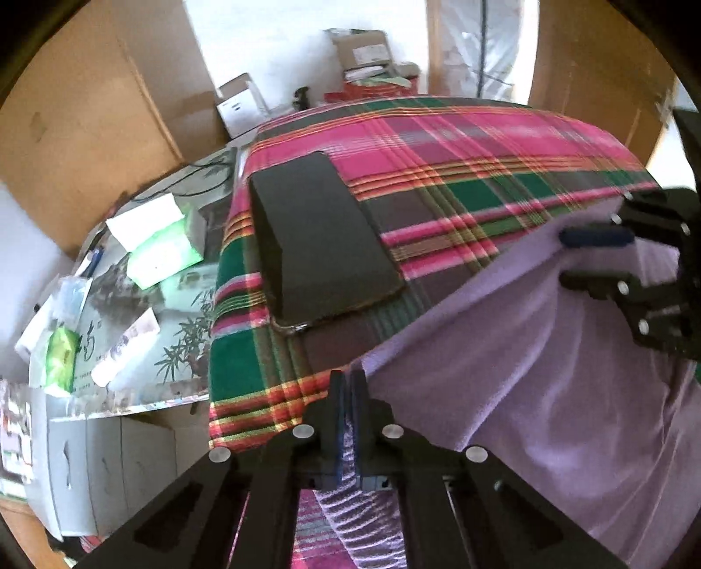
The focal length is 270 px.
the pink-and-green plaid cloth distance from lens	0.231 m
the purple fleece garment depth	0.118 m
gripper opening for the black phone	0.081 m
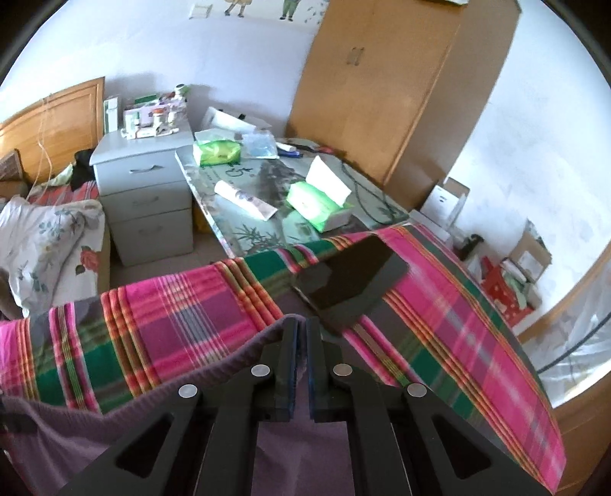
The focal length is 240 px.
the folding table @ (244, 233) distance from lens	0.470 m
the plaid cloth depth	0.194 m
